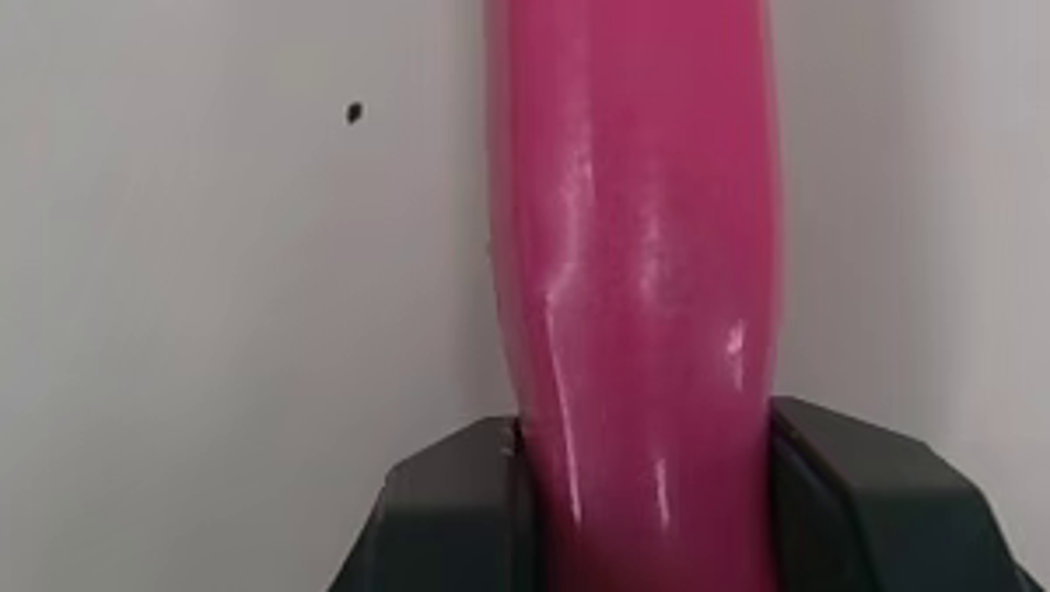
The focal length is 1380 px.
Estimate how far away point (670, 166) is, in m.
0.094
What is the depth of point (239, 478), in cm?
11.3
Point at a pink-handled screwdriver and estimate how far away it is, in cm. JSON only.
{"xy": [624, 5], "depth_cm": 9.7}
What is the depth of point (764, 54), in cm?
10.0
